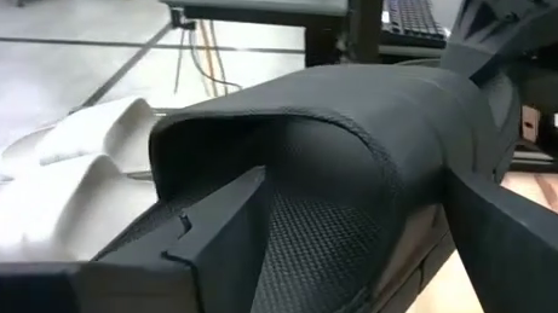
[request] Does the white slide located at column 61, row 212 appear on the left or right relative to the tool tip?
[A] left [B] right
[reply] A
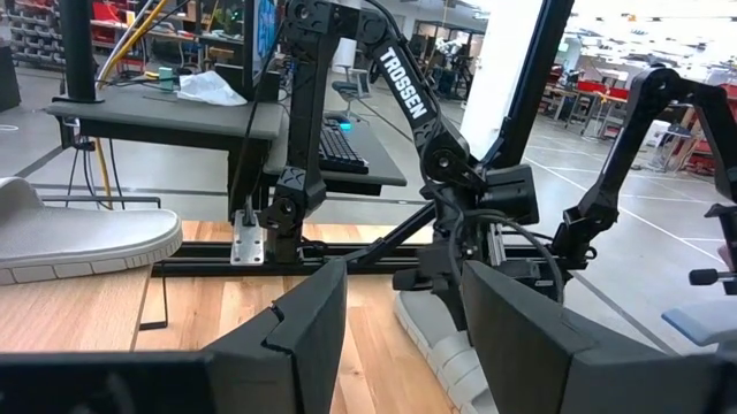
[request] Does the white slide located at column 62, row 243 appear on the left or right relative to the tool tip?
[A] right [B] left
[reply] B
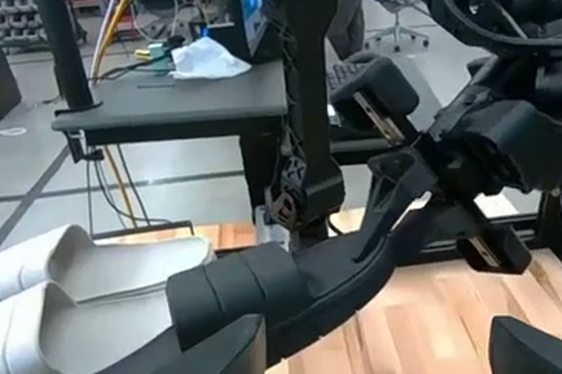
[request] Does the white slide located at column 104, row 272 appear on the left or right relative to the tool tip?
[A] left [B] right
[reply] A
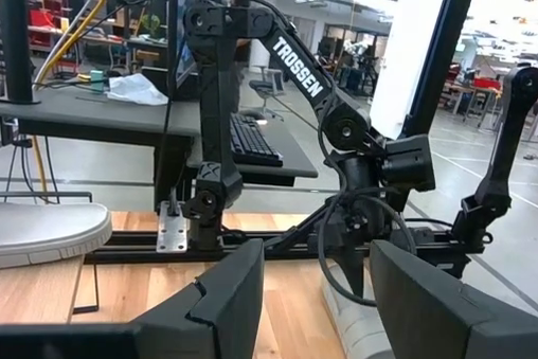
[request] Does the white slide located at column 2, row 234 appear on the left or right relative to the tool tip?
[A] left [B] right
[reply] A
